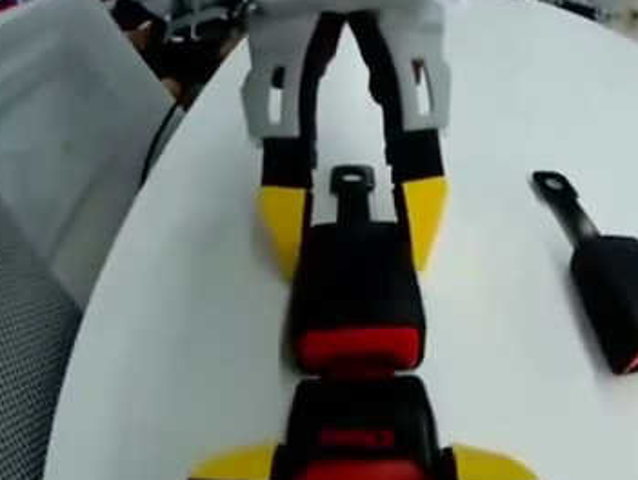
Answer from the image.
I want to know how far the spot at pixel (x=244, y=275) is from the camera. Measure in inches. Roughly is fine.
approx. 8 in
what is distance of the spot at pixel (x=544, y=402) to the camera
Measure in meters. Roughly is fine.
approx. 0.13 m
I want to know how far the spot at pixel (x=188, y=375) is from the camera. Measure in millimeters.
approx. 156 mm
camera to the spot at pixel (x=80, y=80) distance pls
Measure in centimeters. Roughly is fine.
approx. 29 cm
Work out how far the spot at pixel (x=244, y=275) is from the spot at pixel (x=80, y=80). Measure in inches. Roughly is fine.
approx. 11 in
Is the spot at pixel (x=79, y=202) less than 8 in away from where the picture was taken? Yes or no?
no
